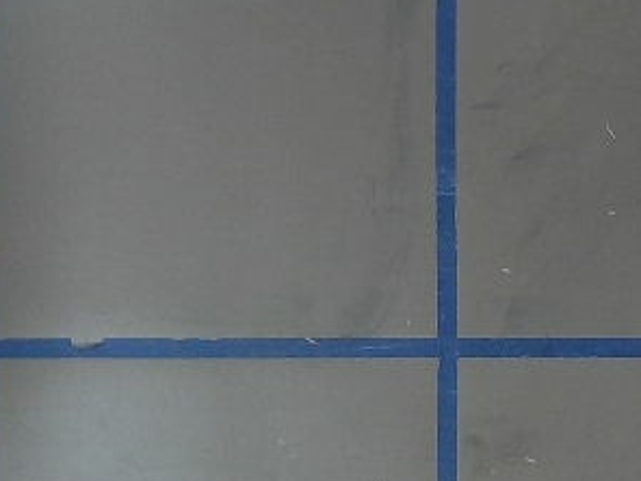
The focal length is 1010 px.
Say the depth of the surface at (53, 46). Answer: 52.2 cm
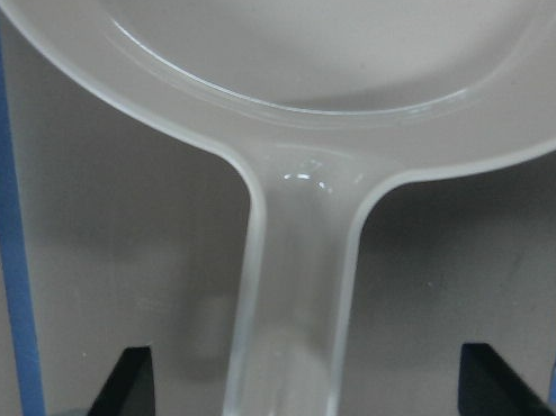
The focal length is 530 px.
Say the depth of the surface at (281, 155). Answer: 16.4 cm
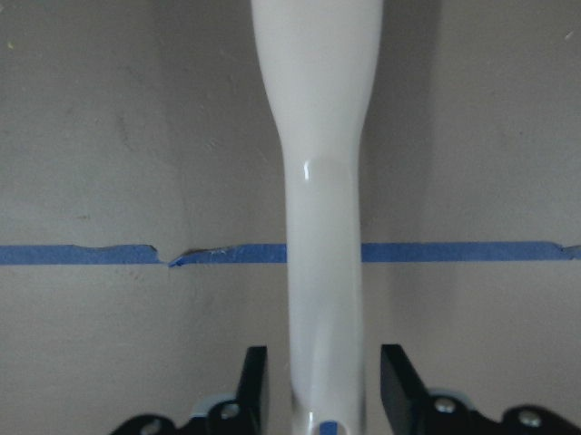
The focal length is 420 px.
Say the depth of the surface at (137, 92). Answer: 17.3 cm
